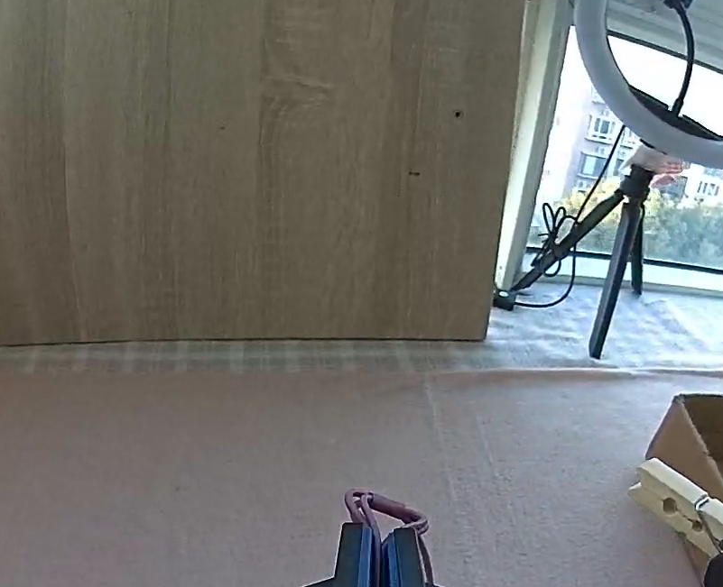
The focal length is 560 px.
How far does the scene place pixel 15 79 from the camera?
389 mm

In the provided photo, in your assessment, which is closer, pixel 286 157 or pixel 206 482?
pixel 206 482

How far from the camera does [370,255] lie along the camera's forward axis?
479 millimetres

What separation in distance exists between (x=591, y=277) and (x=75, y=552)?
622mm

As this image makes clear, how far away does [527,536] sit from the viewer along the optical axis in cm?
31.7

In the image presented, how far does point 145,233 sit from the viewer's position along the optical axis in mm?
449

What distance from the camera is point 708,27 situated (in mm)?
469

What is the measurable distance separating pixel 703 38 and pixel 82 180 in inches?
24.98

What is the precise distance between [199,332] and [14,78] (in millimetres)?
292

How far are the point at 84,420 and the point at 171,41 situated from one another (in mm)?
308

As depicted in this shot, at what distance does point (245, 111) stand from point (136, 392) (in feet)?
0.791

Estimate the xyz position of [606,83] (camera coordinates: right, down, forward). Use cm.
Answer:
(22.1, -20.5, 45.8)

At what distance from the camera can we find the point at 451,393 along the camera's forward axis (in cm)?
43.9

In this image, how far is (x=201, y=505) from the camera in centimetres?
32.4

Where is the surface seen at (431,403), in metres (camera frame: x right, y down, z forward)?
(0.055, 0.086, 0.427)

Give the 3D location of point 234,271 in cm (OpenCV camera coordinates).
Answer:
(-10.9, -2.0, 46.9)

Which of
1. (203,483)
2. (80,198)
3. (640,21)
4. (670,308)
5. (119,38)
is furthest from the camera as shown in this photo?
(670,308)

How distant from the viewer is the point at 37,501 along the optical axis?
309 mm

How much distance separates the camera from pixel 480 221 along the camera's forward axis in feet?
1.573

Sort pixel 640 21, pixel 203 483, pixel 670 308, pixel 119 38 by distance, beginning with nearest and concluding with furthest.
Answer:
1. pixel 203 483
2. pixel 119 38
3. pixel 640 21
4. pixel 670 308

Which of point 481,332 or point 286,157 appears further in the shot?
point 481,332

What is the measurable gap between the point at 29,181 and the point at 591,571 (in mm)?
529

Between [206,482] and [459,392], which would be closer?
[206,482]
